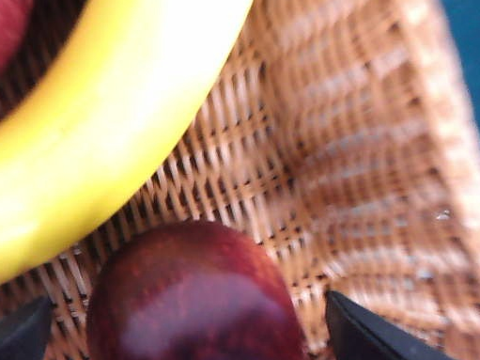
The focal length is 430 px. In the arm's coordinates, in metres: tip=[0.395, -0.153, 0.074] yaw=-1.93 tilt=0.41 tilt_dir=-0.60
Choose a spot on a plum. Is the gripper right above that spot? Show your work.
Plum: pixel (197, 325)
Spot straight below the gripper: (193, 306)
Gap right in the image ≈ -0.001 m
Gap up in the image ≈ -0.001 m
Image right, in the arm's axes = (cos(yaw), sin(yaw)) = (cos(-1.93), sin(-1.93)) = (-0.352, -0.936)
Image up, in the arm's axes = (-sin(yaw), cos(yaw)) = (0.936, -0.352)
Move = gap right * image right + gap up * image up = -0.001 * (-0.352, -0.936) + (-0.001) * (0.936, -0.352) = (-0.001, 0.001) m
Goal = tip + move = (0.395, -0.153) + (-0.001, 0.001) = (0.394, -0.152) m
Distance to move = sqrt((-0.001)^2 + 0.001^2) = 0.001 m
Lined up (within 0.02 m)? 0.001 < 0.02, so yes
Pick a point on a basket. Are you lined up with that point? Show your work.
Basket: pixel (351, 166)
Spot straight below the gripper: (193, 306)
Gap right in the image ≈ 0.053 m
Gap up in the image ≈ 0.043 m
Image right, in the arm's axes = (cos(yaw), sin(yaw)) = (cos(-1.93), sin(-1.93)) = (-0.352, -0.936)
Image up, in the arm's axes = (-sin(yaw), cos(yaw)) = (0.936, -0.352)
Move = gap right * image right + gap up * image up = 0.053 * (-0.352, -0.936) + 0.043 * (0.936, -0.352) = (0.022, -0.065) m
Goal = tip + move = (0.395, -0.153) + (0.022, -0.065) = (0.417, -0.218) m
Distance to move = sqrt(0.022^2 + (-0.065)^2) = 0.069 m
Lined up (within 0.02 m)? 0.069 >= 0.02, so no
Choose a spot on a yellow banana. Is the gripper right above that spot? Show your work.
Yellow banana: pixel (62, 156)
Spot straight below the gripper: (193, 306)
Gap right in the image ≈ -0.036 m
Gap up in the image ≈ 0.042 m
Image right, in the arm's axes = (cos(yaw), sin(yaw)) = (cos(-1.93), sin(-1.93)) = (-0.352, -0.936)
Image up, in the arm's axes = (-sin(yaw), cos(yaw)) = (0.936, -0.352)
Move = gap right * image right + gap up * image up = -0.036 * (-0.352, -0.936) + 0.042 * (0.936, -0.352) = (0.052, 0.019) m
Goal = tip + move = (0.395, -0.153) + (0.052, 0.019) = (0.447, -0.134) m
Distance to move = sqrt(0.052^2 + 0.019^2) = 0.055 m
Lined up (within 0.02 m)? 0.055 >= 0.02, so no
